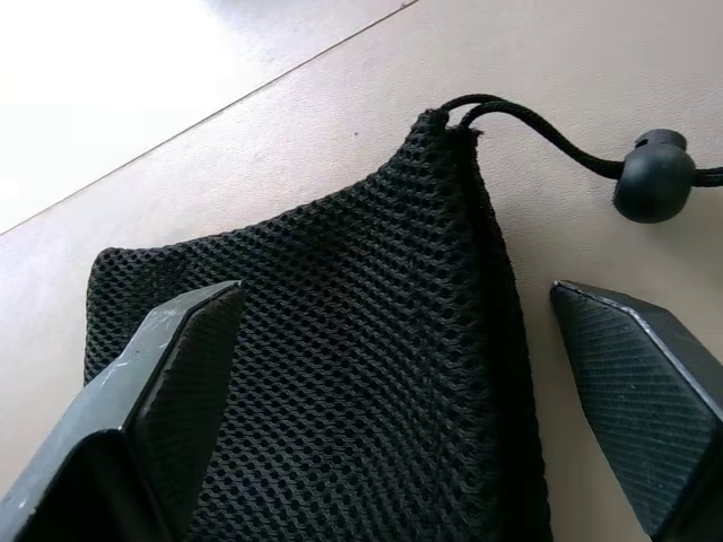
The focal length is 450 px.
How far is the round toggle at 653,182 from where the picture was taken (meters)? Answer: Roughly 0.088 m from the viewpoint.
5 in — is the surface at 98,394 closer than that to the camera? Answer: Yes.
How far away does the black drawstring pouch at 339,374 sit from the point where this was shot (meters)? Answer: 0.119 m or so.
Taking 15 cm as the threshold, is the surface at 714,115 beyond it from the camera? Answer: No.
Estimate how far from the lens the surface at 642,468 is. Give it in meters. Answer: Roughly 0.068 m from the viewpoint.
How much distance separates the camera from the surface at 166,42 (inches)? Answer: That's 7.4 in.
